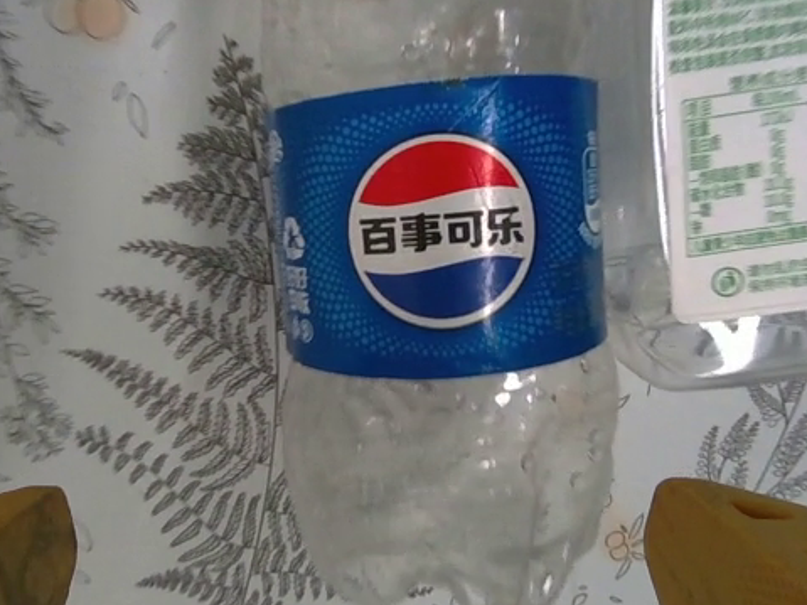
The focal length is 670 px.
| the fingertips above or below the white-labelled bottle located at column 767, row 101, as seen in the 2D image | Below. |
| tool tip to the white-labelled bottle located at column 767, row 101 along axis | 3.5 centimetres. |
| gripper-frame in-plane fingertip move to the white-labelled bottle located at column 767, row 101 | 6.3 centimetres to the right, 5.1 centimetres up. |
